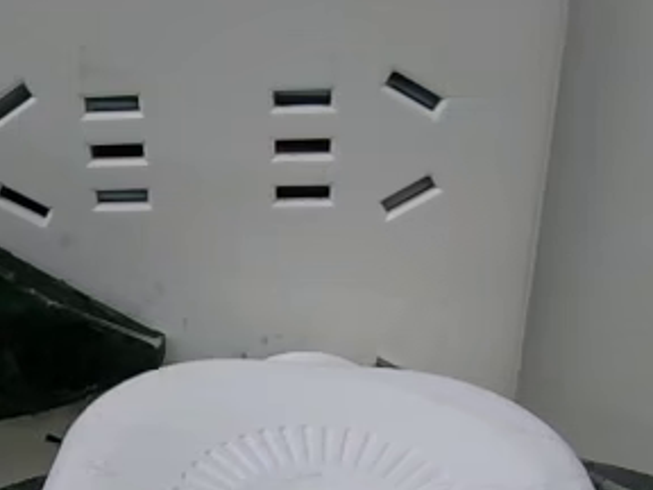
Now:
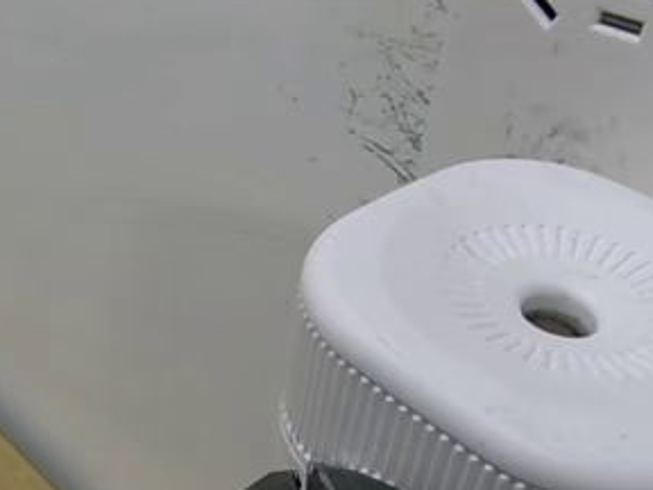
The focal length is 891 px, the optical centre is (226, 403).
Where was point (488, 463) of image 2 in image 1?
moved
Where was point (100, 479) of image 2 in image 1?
out of view
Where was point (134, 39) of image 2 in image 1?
out of view
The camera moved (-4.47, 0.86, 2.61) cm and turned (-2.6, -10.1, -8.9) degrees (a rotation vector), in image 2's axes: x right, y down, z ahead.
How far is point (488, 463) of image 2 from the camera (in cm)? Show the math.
In image 1: it moved, so can't triangulate
Depth by eye ≈ 8.8 cm
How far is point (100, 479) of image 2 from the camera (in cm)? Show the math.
In image 1: out of view, so can't triangulate
Depth by eye ≈ 41.7 cm
